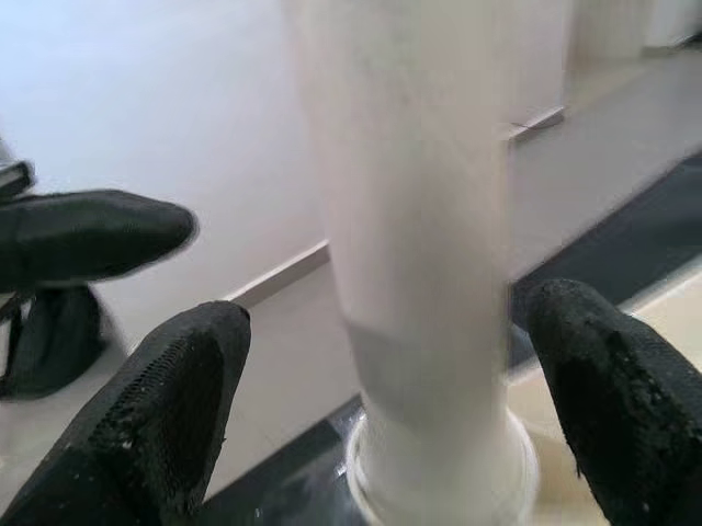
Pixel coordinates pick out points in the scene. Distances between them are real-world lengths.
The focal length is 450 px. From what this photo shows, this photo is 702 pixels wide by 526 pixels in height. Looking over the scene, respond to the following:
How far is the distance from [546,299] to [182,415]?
2.89 inches

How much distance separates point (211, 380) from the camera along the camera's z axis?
0.08 m

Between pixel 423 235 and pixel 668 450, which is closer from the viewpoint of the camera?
pixel 668 450

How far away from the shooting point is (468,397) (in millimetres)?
102

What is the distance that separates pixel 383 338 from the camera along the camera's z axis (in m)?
0.10

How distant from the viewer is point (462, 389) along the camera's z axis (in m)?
0.10

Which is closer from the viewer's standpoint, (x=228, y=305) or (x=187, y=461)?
(x=187, y=461)

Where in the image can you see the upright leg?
(429, 274)

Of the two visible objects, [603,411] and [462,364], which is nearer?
[603,411]

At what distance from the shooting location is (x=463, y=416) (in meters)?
0.10

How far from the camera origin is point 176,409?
0.07m

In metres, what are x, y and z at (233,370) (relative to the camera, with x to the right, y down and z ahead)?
(-0.024, 0.023, 0.091)

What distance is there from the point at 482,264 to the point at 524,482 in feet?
0.21

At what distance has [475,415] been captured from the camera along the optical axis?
105 mm

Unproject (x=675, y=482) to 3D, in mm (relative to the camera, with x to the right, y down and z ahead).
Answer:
(44, 30, 60)

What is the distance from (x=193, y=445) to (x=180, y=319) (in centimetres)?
2.4

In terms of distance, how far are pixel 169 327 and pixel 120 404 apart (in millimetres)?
21

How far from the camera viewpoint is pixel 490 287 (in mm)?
97
